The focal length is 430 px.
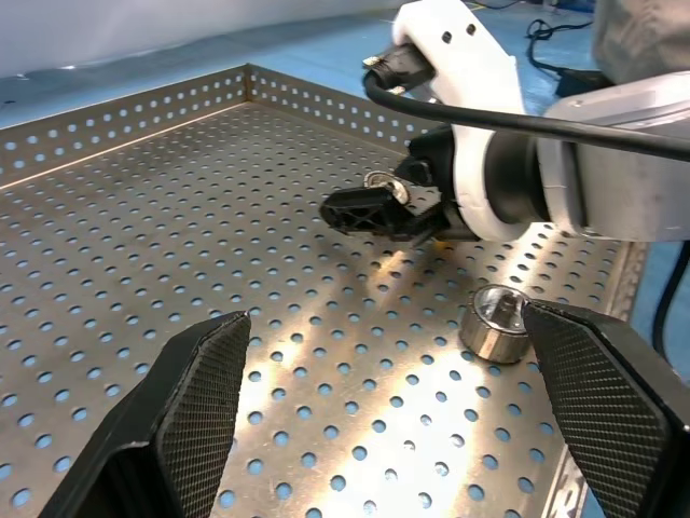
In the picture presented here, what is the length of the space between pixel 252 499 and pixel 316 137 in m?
0.356

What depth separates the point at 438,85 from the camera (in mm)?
212

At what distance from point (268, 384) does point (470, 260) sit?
168 millimetres

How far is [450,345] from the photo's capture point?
9.66 inches

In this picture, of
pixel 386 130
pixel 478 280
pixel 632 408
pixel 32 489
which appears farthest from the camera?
pixel 386 130

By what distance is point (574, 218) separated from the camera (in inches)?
7.29

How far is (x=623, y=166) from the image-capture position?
160 mm

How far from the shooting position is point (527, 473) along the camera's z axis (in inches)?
7.67

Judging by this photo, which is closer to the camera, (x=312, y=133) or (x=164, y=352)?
(x=164, y=352)

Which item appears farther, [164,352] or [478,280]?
[478,280]

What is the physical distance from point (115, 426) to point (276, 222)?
0.277 metres

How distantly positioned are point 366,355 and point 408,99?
13.6cm

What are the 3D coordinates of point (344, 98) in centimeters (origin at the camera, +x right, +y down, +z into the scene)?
(-0.3, -16.7, 44.2)

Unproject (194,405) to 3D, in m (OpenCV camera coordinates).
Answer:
(-0.026, 0.024, 0.071)

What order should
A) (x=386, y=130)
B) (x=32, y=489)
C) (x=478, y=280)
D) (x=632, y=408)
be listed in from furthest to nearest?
(x=386, y=130)
(x=478, y=280)
(x=32, y=489)
(x=632, y=408)

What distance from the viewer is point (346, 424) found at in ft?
0.678

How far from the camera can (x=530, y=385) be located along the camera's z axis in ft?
0.750

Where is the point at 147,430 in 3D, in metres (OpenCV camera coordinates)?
(-0.028, 0.024, 0.060)

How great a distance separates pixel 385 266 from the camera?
297mm

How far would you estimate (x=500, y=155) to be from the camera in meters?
0.206

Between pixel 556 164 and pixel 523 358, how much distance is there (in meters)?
0.114

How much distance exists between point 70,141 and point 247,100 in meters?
0.207

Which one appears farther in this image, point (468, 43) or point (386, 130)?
point (386, 130)
